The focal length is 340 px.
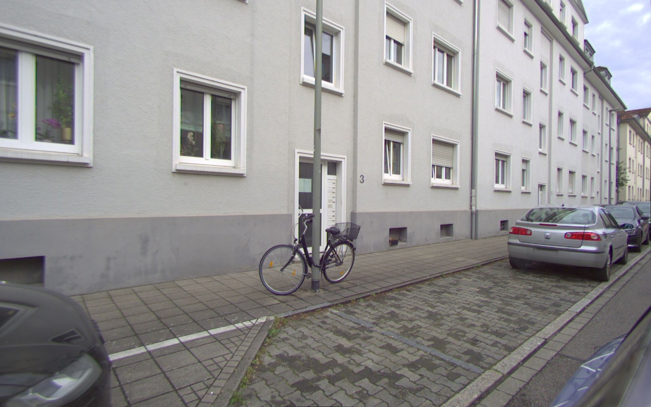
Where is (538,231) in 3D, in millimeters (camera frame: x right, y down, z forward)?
(4349, 622, 6728)

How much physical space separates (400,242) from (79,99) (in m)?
7.75

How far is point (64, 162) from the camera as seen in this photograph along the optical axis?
4.51m

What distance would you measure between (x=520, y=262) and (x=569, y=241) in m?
1.23

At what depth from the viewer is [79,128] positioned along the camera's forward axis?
188 inches

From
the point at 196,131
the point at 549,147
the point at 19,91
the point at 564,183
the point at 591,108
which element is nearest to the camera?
the point at 19,91

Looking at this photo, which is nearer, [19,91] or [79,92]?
[19,91]

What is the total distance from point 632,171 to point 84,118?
50341mm

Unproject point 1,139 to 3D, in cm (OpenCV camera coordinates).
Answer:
(-407, -74, 428)

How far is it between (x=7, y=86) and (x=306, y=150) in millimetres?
4859

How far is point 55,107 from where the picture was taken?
4844mm

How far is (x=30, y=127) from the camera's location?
4.44 meters

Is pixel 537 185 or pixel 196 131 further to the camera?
pixel 537 185

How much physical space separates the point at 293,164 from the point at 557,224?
533 centimetres

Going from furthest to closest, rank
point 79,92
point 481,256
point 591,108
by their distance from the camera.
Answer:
point 591,108 → point 481,256 → point 79,92

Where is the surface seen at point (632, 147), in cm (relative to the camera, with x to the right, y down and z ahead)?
(3445, -554, 3724)

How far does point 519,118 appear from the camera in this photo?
14657 millimetres

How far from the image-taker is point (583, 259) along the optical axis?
6.22m

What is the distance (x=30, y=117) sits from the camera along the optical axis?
4434 millimetres

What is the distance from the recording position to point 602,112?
27380 mm

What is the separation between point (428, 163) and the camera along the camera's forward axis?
33.9 feet

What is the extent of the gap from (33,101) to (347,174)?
5882 mm

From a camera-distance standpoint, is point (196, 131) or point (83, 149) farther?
point (196, 131)
